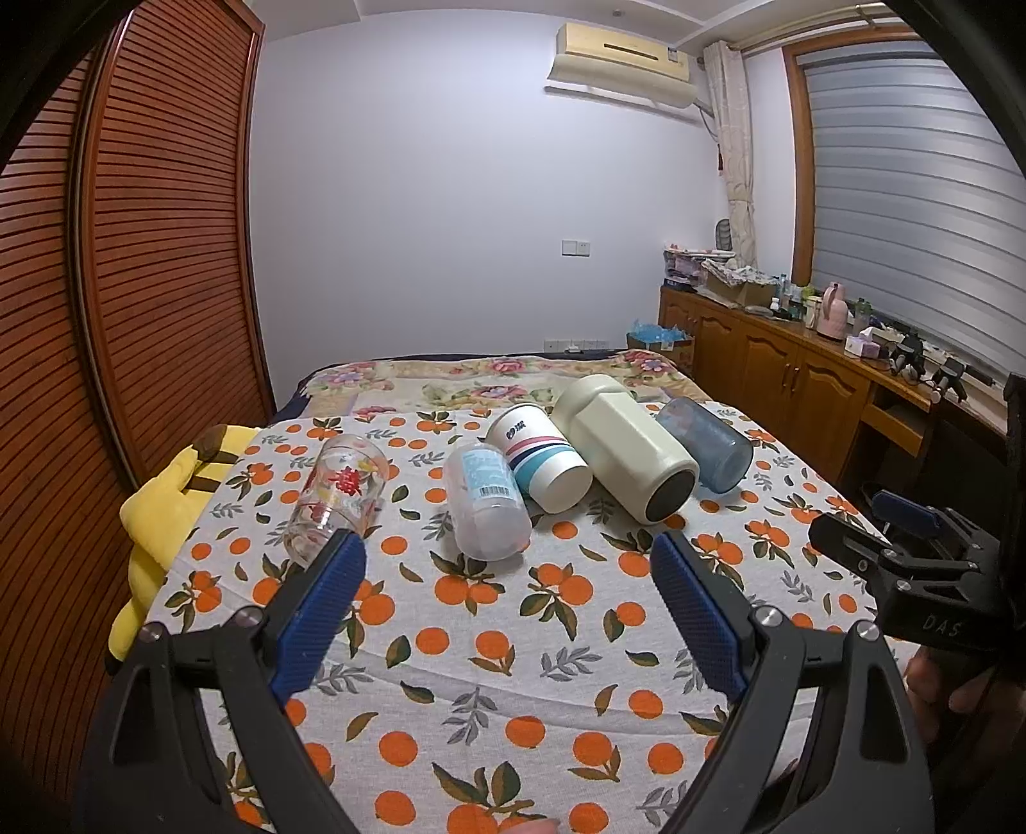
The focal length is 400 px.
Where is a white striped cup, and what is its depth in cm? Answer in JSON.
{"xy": [546, 459], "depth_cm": 31.4}
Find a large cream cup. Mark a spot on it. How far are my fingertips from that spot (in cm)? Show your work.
Where the fingertips would meet: at (509, 529), depth ≈ 13.1 cm
Large cream cup: at (625, 445), depth ≈ 31.0 cm
Forward = object depth - fingertip depth = 31.0 - 13.1 = 17.9 cm
Right of the fingertips ≈ 9.3 cm
Down from the fingertips ≈ -1.9 cm
Straight-line distance = sqrt(forward^2 + right^2 + down^2) = sqrt(17.9^2 + 9.3^2 + (-1.9)^2) = 20.3 cm
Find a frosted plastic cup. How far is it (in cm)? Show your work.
Pixel: (487, 494)
Edge pixels: (446, 515), (516, 486)
Size in the image = sqrt((516 - 446)^2 + (515 - 486)^2) = 76 px
Actual size ≈ 5.4 cm
Depth = focal length * actual size / size in the image = 400 * 5.4 / 76 = 28.4 cm
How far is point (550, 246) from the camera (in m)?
2.065
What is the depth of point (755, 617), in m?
0.067
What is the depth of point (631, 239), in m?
2.111
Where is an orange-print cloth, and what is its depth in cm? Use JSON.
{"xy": [501, 641], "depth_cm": 21.6}
